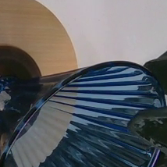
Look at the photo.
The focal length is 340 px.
- Of the blue ribbed dripper at (81, 149) and the point at (90, 83), which one is farther from the camera? Tell me briefly.
- The more distant is the blue ribbed dripper at (81, 149).
- How far are the point at (47, 120) and the blue ribbed dripper at (81, 149) from each other, in mm? Tell me briefly.
- Close to 24 mm.
- Could you tell me how far apart the point at (142, 115) and the point at (150, 56) really are, in mm? Tell me briefly.
- Just about 359 mm.
- In this image, is the point at (8, 7) over 100 mm away from the camera? Return a boolean.
- True
- Which has more distance from the camera: the point at (47, 120) or the point at (96, 72)? Tell me briefly.
- The point at (47, 120), it's more distant.
- For this image, is the camera closer to the point at (150, 56) or not, when compared with the point at (142, 115)? Return a boolean.
- False
- Give me the range from the camera to the point at (20, 16). [mm] Tell me briefly.
- Estimated at 192 mm.
- Q: distance between the point at (96, 72) and the point at (90, 83), in mm? Tell me briefly.
- They're about 14 mm apart.
